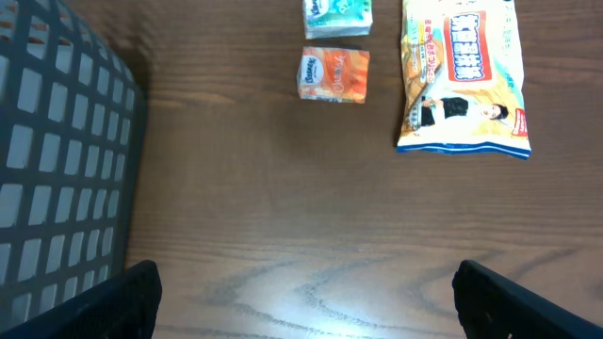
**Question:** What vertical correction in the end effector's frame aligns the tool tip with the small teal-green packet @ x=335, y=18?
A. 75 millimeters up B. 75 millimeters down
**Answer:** A

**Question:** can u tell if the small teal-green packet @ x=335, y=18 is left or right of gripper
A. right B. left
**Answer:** A

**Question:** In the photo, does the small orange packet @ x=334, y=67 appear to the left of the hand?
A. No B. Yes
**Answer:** A

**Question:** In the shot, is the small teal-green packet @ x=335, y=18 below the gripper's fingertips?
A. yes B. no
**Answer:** B

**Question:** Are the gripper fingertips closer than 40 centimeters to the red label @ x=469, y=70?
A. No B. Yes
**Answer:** B

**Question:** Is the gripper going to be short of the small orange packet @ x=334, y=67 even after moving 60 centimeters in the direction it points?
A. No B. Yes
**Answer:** A

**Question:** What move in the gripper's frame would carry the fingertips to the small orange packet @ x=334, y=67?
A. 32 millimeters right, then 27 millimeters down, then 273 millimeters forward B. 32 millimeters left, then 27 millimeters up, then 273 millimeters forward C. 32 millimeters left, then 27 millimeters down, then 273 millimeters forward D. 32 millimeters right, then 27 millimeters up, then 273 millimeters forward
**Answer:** D

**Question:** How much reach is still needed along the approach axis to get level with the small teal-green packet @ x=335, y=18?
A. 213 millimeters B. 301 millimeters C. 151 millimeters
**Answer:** B

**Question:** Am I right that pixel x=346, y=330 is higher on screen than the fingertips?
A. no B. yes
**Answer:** A

